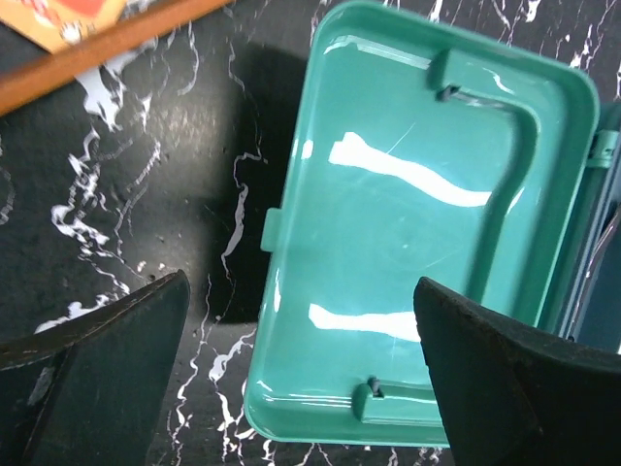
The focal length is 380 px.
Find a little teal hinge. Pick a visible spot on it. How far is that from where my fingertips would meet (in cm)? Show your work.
Where the fingertips would meet: at (298, 284), depth ~ 14.9 cm
Little teal hinge: at (600, 157), depth ~ 19.5 cm
Forward = object depth - fingertip depth = 19.5 - 14.9 = 4.6 cm
Right of the fingertips ~ 15.6 cm
Down from the fingertips ~ -5.9 cm
Straight-line distance = sqrt(forward**2 + right**2 + down**2) = sqrt(4.6**2 + 15.6**2 + (-5.9)**2) = 17.3 cm
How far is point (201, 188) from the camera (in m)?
0.236
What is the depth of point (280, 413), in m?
0.206
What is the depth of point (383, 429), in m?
0.214
